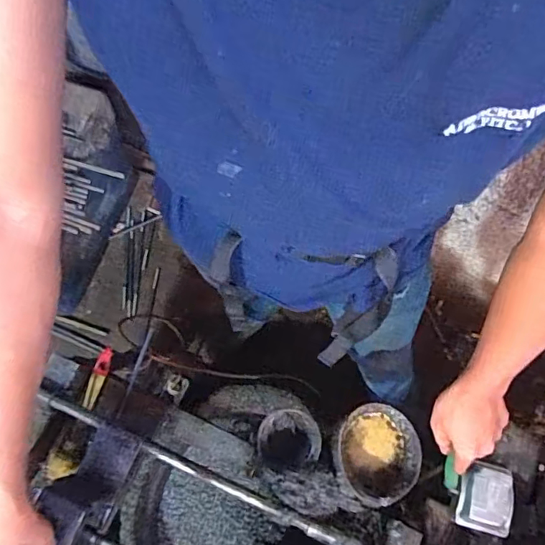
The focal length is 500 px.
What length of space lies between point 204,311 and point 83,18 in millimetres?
1171

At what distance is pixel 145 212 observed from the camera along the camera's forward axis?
146.6 centimetres

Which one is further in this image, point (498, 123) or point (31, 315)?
point (31, 315)

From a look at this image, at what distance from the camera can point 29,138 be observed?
29.1 cm

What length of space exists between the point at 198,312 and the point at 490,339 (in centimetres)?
100.6

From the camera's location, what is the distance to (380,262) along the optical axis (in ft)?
1.524

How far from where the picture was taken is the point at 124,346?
1350mm

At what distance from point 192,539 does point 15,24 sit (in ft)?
3.714

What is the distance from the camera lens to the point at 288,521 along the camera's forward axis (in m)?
0.600

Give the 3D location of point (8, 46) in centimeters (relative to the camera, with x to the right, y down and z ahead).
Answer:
(-13.1, -11.2, 25.0)

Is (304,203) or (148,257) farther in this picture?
(148,257)

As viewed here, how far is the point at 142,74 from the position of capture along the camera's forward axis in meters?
0.294

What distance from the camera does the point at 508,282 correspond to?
455mm

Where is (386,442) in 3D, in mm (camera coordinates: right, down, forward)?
(158, 236, 690)

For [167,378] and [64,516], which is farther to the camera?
[167,378]

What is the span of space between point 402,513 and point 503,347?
0.336 meters

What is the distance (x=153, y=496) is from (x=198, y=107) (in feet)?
3.348

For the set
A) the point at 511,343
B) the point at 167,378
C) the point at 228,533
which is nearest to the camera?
the point at 511,343

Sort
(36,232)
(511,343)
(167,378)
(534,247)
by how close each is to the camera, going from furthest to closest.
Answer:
(167,378) → (511,343) → (534,247) → (36,232)

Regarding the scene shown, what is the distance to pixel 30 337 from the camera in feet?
1.173

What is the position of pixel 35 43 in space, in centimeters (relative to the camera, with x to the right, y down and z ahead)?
(-12.2, -11.8, 25.9)

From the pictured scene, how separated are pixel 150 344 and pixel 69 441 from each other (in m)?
0.680

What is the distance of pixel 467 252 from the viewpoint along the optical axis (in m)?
1.193
